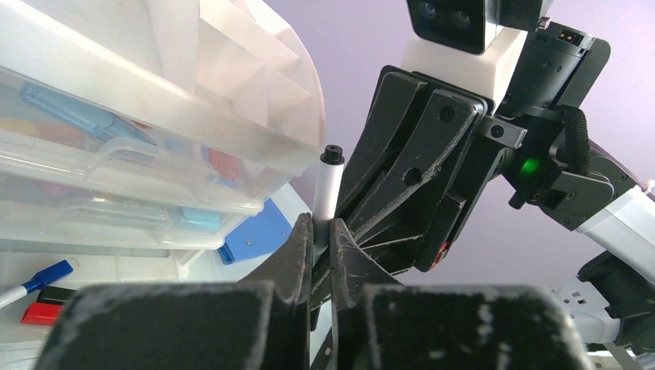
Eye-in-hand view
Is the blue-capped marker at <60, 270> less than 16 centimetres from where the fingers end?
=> no
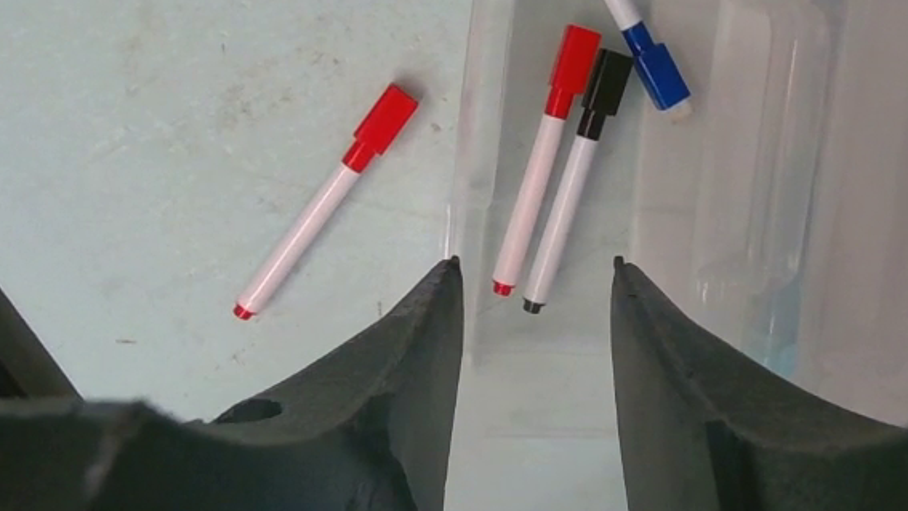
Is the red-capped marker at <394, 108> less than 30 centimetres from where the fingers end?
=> yes
